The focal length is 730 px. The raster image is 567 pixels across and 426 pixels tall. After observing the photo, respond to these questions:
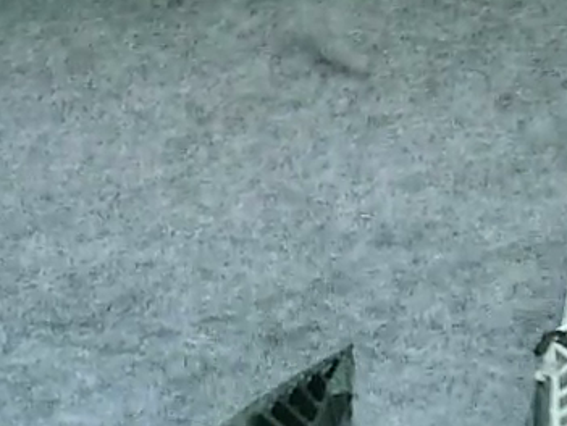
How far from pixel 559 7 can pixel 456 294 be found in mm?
118

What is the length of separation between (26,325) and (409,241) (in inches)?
4.91

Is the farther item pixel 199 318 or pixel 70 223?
pixel 70 223

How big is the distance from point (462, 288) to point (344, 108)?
0.08 meters

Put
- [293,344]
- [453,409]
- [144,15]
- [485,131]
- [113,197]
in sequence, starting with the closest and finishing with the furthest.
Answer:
[453,409]
[293,344]
[485,131]
[113,197]
[144,15]

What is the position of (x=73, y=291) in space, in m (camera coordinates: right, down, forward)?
(-0.067, 0.026, 0.245)

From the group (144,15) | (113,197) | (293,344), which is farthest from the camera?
(144,15)

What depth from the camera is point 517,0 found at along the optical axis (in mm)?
264

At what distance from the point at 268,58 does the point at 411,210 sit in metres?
0.09

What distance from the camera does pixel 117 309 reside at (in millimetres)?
238

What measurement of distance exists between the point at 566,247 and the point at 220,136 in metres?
0.12

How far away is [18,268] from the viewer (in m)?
0.26

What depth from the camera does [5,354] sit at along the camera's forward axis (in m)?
0.24

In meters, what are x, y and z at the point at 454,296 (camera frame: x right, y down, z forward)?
(0.051, 0.025, 0.213)

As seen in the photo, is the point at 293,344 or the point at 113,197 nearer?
the point at 293,344

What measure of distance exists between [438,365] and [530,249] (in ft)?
0.15

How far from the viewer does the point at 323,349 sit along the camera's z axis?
0.21m

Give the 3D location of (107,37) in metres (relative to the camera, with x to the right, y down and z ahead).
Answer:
(-0.067, -0.067, 0.300)

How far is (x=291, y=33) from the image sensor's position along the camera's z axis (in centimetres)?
28.0

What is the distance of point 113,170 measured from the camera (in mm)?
267

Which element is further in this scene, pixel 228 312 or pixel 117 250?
pixel 117 250

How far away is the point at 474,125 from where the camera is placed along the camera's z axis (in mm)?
242

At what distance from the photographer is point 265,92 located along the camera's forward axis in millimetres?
269
